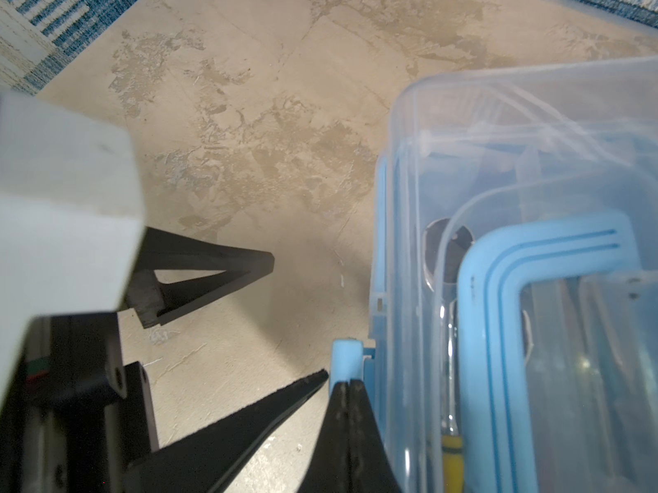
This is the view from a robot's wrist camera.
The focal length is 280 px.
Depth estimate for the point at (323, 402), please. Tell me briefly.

Its depth is about 203 millimeters.

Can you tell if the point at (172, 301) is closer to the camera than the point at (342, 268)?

yes

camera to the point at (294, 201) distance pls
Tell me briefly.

It's about 255 millimeters away.

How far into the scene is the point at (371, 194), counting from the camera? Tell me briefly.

It's roughly 240 millimeters from the lens.

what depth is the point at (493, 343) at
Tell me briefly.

Its depth is about 81 millimeters.

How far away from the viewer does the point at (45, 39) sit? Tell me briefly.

410 millimeters from the camera.

